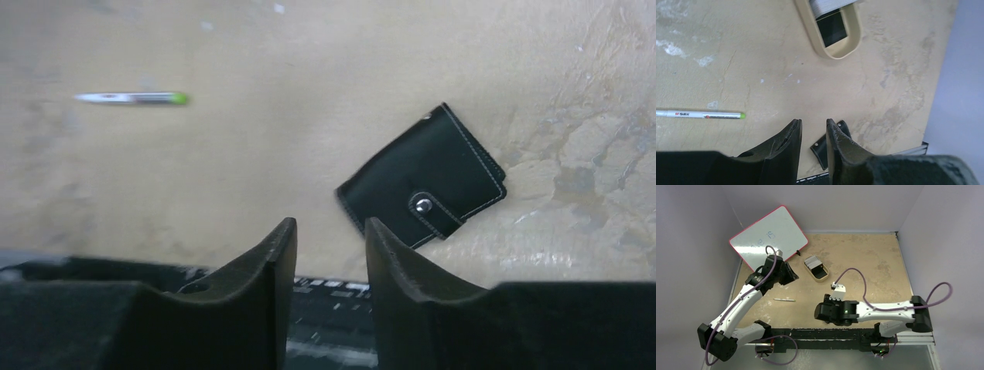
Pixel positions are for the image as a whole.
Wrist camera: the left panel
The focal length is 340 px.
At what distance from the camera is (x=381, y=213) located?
0.830 ft

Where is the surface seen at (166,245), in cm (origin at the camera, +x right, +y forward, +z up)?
(-17.1, 34.0, -5.6)

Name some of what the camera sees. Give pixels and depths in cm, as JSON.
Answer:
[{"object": "shut black wallet", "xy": [421, 188], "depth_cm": 24.3}]

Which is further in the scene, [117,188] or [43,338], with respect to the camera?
[117,188]

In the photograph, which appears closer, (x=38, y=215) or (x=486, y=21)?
(x=486, y=21)

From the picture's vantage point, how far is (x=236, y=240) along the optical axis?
0.316 m

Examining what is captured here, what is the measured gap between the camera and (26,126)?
0.375 m

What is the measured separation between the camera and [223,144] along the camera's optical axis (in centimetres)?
30.7

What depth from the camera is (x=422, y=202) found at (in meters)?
0.241

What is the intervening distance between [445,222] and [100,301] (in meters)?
0.231

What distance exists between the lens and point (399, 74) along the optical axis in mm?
256

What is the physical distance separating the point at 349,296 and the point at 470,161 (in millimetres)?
149

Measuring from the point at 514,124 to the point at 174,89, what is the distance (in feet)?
0.962

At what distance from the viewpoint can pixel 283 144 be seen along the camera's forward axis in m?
0.290

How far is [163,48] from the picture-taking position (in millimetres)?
312

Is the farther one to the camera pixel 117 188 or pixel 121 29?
pixel 117 188

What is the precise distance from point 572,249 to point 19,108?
1.842 feet

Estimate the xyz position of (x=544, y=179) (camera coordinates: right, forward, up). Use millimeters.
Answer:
(149, 237, 8)
